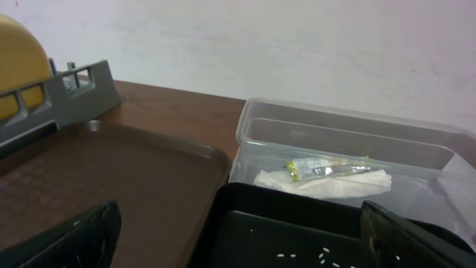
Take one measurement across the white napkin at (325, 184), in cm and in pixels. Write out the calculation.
True span ≈ 19.3 cm
Edge pixels: (256, 184), (390, 184)
Span in pixels = 390 - 256 = 134 px
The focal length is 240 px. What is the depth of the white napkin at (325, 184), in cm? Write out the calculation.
Distance = focal length × true span / span in pixels = 240 × 19.3 / 134 = 34.6 cm
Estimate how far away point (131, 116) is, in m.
0.501
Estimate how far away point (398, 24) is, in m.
0.483
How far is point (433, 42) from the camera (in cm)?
48.7
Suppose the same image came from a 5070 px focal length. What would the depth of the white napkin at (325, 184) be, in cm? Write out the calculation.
Distance = focal length × true span / span in pixels = 5070 × 19.3 / 134 = 730.2 cm
